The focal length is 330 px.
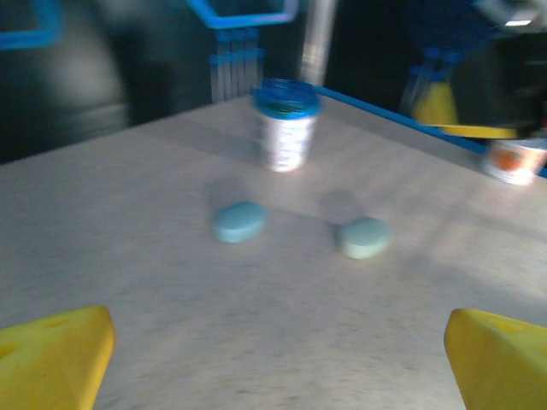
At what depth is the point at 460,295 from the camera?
33.5 cm

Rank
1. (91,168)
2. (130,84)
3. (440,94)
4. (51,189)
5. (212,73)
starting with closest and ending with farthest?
(440,94)
(51,189)
(91,168)
(130,84)
(212,73)

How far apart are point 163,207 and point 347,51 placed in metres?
0.589

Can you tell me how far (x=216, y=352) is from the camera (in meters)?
0.269

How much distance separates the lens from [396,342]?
0.943ft

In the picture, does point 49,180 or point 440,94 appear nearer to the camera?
point 440,94

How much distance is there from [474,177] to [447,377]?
1.193 ft

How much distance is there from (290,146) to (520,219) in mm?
326

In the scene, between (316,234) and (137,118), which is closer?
(316,234)

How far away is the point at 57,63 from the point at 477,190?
62.4cm

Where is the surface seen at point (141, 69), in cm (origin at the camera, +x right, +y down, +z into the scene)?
(-21.5, -22.0, 53.8)

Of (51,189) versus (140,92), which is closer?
(51,189)

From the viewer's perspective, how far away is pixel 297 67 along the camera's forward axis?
81.7 centimetres

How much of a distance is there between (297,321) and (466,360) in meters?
0.226

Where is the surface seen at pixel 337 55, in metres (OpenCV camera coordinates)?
(0.151, -0.353, 0.787)

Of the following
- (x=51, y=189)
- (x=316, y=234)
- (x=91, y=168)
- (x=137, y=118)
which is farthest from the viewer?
(x=137, y=118)

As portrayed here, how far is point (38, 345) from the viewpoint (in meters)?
0.068

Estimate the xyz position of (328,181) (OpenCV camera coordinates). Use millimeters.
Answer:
(80, -33, 483)

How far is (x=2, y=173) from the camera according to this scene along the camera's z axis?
434mm

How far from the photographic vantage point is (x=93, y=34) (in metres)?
0.464

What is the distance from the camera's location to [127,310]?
29.2 centimetres

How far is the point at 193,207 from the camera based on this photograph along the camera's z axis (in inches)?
16.25

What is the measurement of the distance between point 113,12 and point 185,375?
1.599 feet
